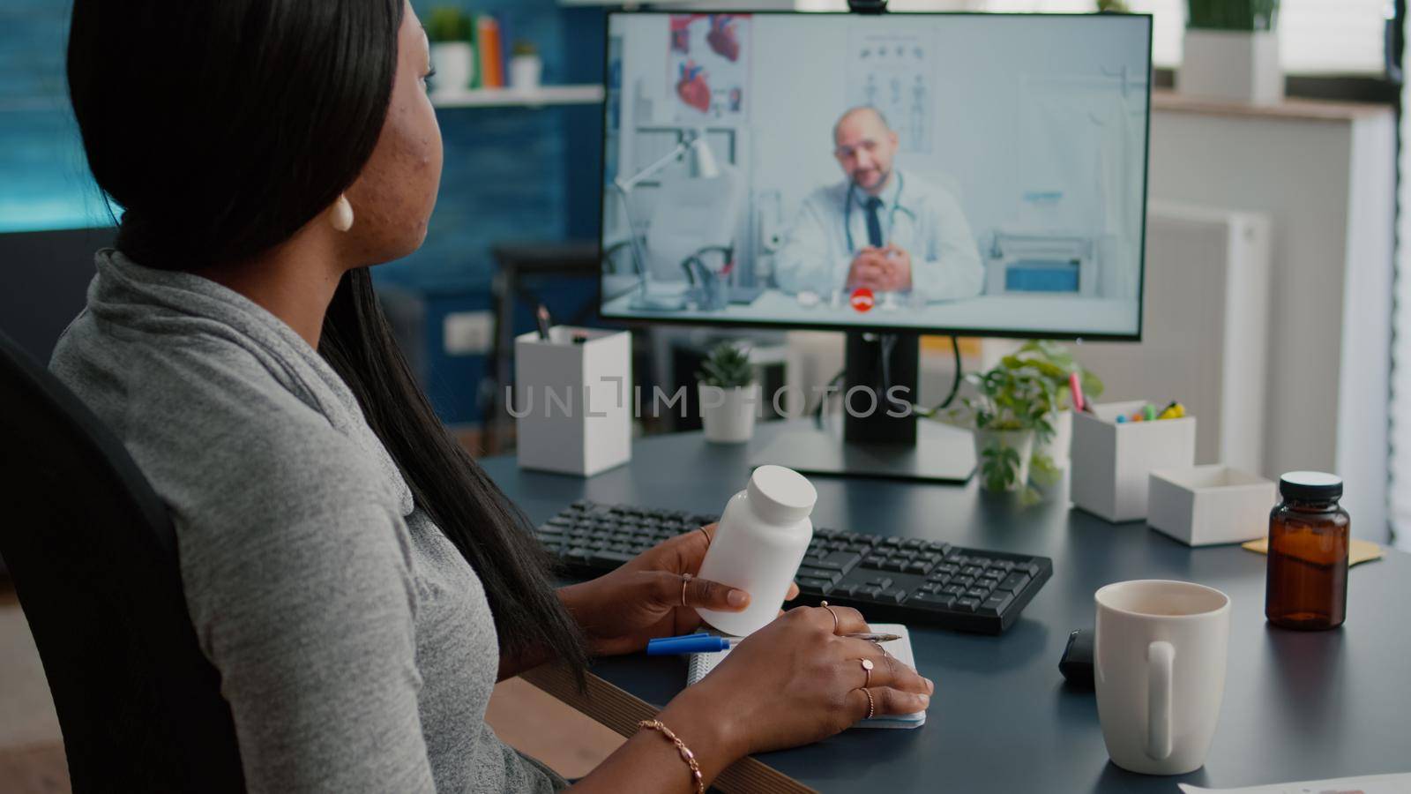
Query: What distance separates the computer monitor @ (x=879, y=173) from the camera (cm)? Use a full sentence.
Result: The computer monitor @ (x=879, y=173) lies at roughly 210 centimeters from the camera.
Query: nearer the camera? the surface at (x=723, y=86) or the white pill bottle @ (x=759, y=545)
Use a full sentence.
Result: In this photo, of the surface at (x=723, y=86) and the white pill bottle @ (x=759, y=545), the one closer to the camera is the white pill bottle @ (x=759, y=545).
Query: I'd like to know how much farther the black keyboard @ (x=829, y=565) is than the white ceramic mug @ (x=1160, y=673) from where the camera is. (Unit: cm) Use a full sentence.
Result: Relative to the camera, the black keyboard @ (x=829, y=565) is deeper than the white ceramic mug @ (x=1160, y=673) by 32 centimeters.
Query: Tell me: the black monitor stand @ (x=878, y=423) or the spiral notebook @ (x=892, y=648), which is nearer the camera? Use a full sentence.
Result: Between the black monitor stand @ (x=878, y=423) and the spiral notebook @ (x=892, y=648), the one more in the foreground is the spiral notebook.
